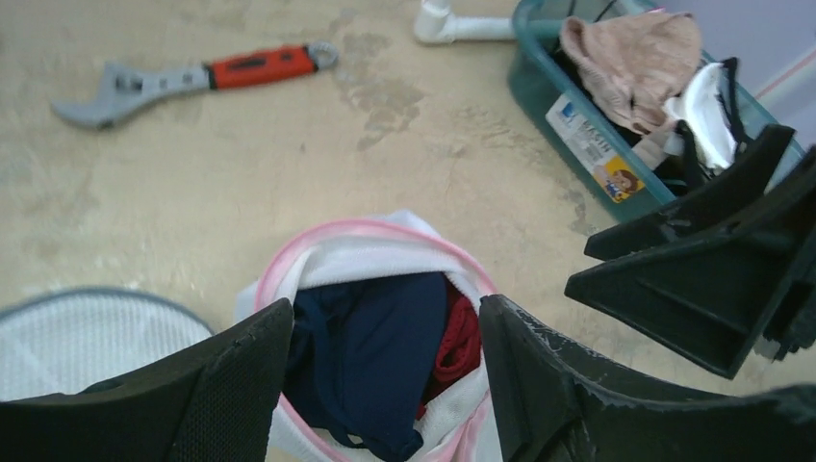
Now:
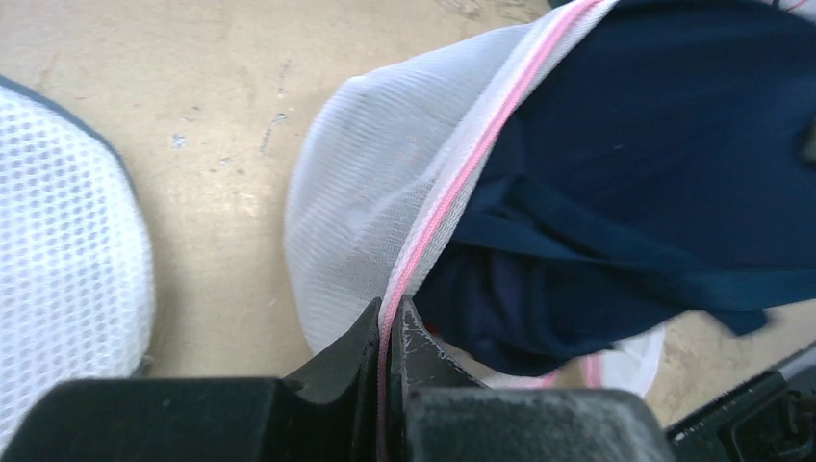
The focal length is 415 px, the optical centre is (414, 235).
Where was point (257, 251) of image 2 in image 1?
hidden
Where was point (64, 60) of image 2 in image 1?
[182, 263]
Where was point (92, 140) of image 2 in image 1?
[198, 324]
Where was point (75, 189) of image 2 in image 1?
hidden
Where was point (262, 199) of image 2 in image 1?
hidden
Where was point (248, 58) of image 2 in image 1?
[289, 234]
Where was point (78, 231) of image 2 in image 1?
hidden
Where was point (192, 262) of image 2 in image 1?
hidden
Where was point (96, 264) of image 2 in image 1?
hidden
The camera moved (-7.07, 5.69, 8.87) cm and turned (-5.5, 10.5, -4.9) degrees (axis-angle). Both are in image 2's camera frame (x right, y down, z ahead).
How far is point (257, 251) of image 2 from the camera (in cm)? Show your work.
In image 1: hidden, so can't triangulate
Depth ≈ 20.4 cm
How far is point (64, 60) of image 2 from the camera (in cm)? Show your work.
In image 1: (182, 263)
Lens distortion: small
Corrected for the turn = (182, 263) rotated by (5.5, -10.5, 4.9) degrees = (69, 198)
Shift in y = 198 − 60 = 138 px
Pixels from centre = 198 − 235 = -37 px
Depth = (focal length × move down − pixels from centre × move ahead) ÷ shift = (415 × 5.69 − (-37) × 8.87) ÷ 138 = (2361.35 − (-328.19)) ÷ 138 = 2689.54 ÷ 138 = 19.5 cm
